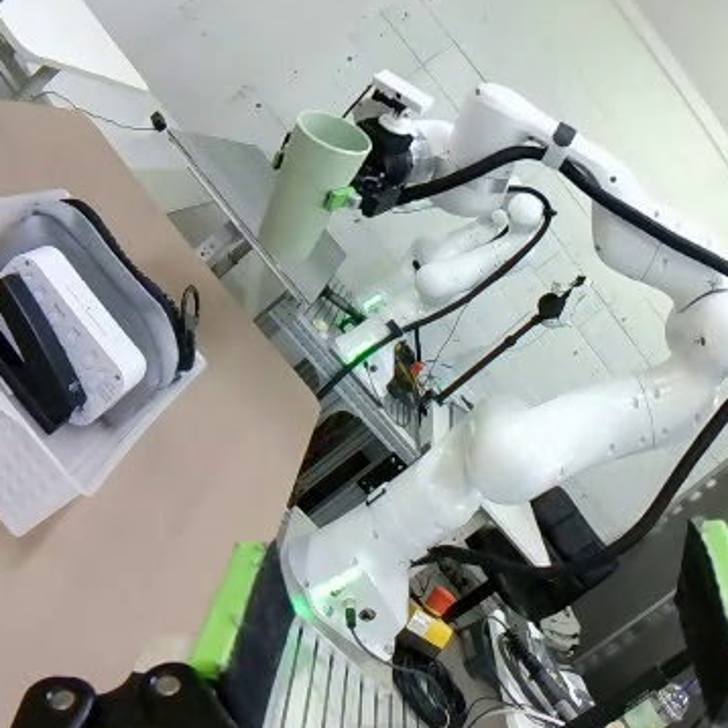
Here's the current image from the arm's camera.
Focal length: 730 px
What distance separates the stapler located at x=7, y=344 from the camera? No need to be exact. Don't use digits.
Forty-eight centimetres

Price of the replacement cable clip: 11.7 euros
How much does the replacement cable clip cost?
The replacement cable clip costs 11.7 euros.

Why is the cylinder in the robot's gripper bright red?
It's pale green, not red.

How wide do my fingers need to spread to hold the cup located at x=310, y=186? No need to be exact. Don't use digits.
Nine centimetres

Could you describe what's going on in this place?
White robot arms with black cables stand beside a brown table in what looks like a workshop or lab. One arm's gripper holds a pale green cylinder, and a light-coloured bin on the table contains a white object and a black one. Cables and other equipment are gathered around the base of the nearest arm.

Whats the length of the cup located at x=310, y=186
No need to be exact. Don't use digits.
Eighteen centimetres

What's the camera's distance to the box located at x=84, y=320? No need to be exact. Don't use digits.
Fifty centimetres

